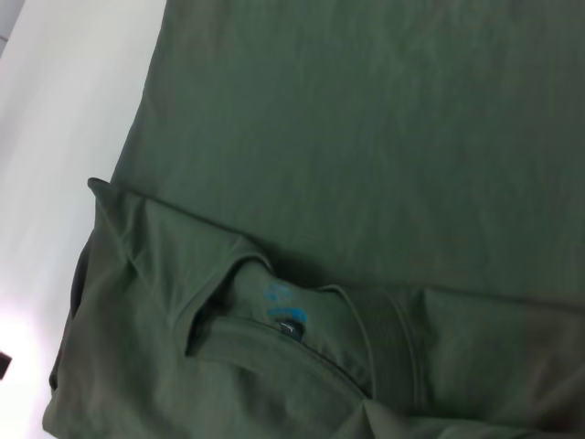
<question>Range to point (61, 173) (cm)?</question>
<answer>60.5 cm.</answer>
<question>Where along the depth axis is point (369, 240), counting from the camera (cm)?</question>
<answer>33.7 cm.</answer>
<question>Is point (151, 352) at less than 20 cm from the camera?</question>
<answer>Nope.</answer>
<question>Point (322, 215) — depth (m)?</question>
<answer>0.365 m.</answer>
